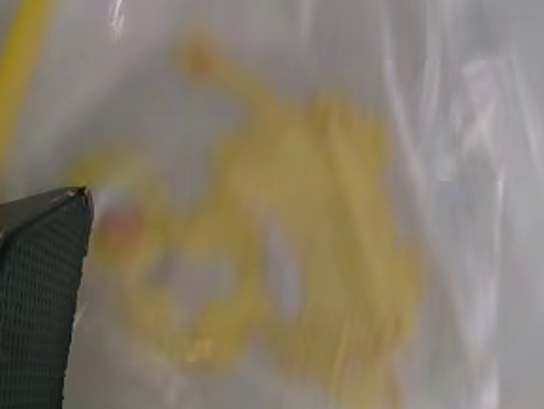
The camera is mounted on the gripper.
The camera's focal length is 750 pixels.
Query: For this image, determine the depth of the point at (0,138). (in centimeters)
Result: About 10.4 centimetres.
Query: How far is the point at (200,376) located from the point at (151,259)? (in centimeters)
Result: Around 2.0 centimetres, point to point.
Query: In three-dimensional space, how far apart are the point at (0,138) and the point at (48,97)? (in centimeters)
Result: Around 1.1 centimetres.
